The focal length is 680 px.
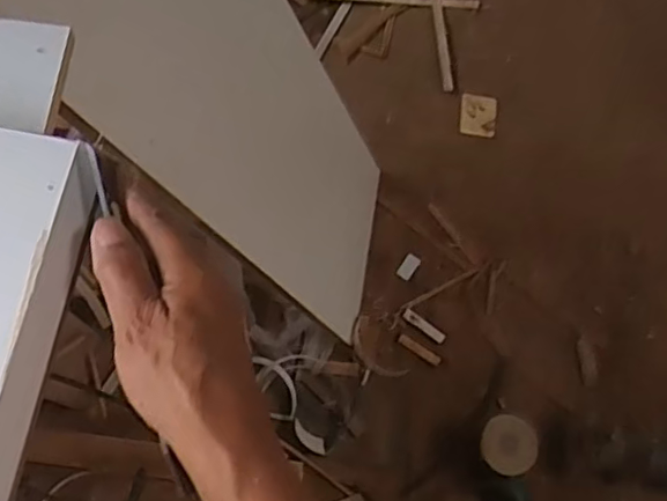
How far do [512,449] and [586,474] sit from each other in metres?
0.19

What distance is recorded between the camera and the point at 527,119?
1.25 meters

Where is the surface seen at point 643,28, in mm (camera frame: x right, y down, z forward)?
(580, -415, 1281)

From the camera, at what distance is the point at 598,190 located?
1.24 m

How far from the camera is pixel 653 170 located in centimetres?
125.5

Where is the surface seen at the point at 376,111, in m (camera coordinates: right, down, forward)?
(0.079, -0.256, 1.265)

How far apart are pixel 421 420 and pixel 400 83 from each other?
606 millimetres

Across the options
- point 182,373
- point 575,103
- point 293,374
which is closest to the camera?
point 182,373

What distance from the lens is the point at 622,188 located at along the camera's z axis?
124.1 centimetres

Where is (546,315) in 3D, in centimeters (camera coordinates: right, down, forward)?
(36.8, 11.2, 118.3)

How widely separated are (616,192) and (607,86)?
0.20 meters

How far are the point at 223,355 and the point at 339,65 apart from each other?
1.09 metres

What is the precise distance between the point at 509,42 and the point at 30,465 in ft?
3.62

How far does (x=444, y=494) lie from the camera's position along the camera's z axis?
1092mm

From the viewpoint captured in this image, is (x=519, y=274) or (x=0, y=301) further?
(x=519, y=274)

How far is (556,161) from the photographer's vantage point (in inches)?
48.90

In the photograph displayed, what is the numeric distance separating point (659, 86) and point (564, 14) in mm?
220

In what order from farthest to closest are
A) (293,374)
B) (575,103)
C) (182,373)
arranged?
(575,103)
(293,374)
(182,373)

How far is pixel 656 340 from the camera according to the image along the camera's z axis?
3.950 ft

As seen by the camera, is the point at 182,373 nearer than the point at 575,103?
Yes

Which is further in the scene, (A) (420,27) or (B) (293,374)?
(A) (420,27)

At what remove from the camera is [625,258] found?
1.23m

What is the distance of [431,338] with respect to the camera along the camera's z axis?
1174mm
